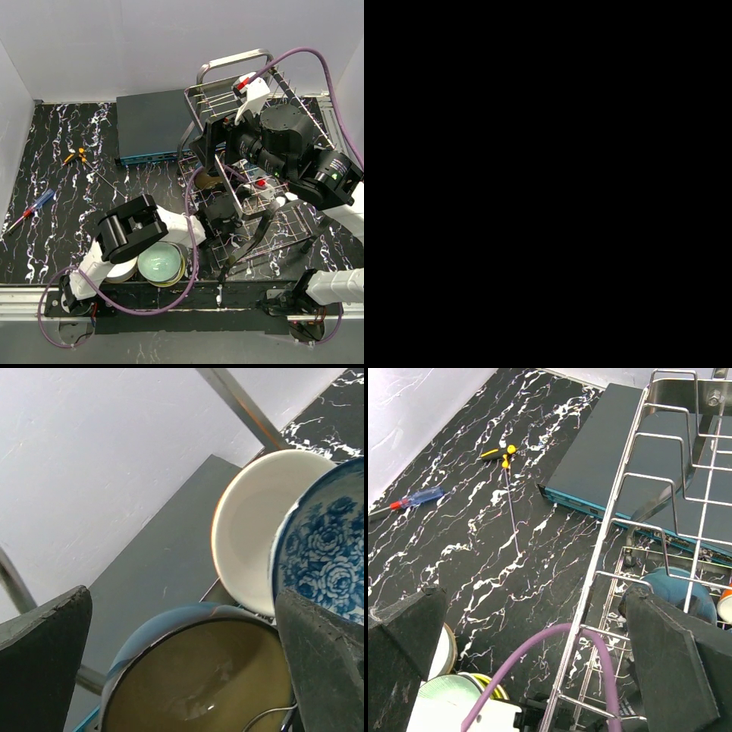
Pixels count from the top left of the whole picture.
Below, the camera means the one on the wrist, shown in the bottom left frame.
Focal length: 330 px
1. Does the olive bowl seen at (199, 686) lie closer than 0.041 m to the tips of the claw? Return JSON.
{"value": false}
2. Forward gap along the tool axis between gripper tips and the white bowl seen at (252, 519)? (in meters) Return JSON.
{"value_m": 0.087}
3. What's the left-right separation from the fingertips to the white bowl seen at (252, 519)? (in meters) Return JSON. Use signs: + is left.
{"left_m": -0.049}
